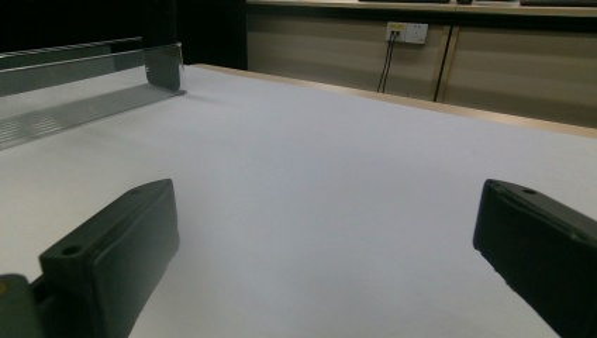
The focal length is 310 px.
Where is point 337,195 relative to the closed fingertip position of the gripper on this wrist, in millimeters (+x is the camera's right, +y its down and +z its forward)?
(23, 15, 135)

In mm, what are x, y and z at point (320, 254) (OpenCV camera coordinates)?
(14, 54, 194)

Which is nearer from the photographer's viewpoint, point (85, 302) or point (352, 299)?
point (85, 302)

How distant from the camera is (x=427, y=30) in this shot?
132.5 centimetres

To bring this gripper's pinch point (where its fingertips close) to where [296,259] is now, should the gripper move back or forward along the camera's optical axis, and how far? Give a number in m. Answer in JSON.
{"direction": "forward", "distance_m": 0.077}

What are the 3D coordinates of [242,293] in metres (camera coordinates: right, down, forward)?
(-0.031, 0.069, 0.169)

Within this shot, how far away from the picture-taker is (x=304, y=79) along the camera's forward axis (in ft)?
5.642

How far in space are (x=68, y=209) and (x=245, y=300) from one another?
16.7 cm

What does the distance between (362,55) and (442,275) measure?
58.47 inches

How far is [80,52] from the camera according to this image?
415 millimetres

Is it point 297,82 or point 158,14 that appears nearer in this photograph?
point 158,14

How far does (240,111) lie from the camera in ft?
1.327

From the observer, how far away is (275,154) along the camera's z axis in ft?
1.003

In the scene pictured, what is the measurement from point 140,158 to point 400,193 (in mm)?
246

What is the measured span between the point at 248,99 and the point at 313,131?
14.5 cm

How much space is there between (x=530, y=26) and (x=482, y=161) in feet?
2.929

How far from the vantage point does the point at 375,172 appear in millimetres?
275

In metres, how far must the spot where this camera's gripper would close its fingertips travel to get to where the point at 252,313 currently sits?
0.090

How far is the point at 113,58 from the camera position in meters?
0.368

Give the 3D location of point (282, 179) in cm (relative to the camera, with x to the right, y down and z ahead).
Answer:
(-1.4, 0.9, 26.6)

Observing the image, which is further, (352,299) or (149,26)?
(149,26)

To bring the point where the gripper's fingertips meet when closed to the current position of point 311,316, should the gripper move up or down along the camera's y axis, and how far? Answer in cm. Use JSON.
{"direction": "down", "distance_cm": 7.0}

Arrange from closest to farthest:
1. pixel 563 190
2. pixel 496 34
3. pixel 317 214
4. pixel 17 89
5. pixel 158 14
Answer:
pixel 317 214, pixel 563 190, pixel 17 89, pixel 158 14, pixel 496 34

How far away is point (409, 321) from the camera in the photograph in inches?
6.09

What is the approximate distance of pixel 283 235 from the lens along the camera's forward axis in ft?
0.682

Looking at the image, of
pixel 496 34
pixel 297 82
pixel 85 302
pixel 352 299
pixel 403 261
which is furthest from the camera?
pixel 496 34

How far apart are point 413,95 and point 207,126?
4.390 feet
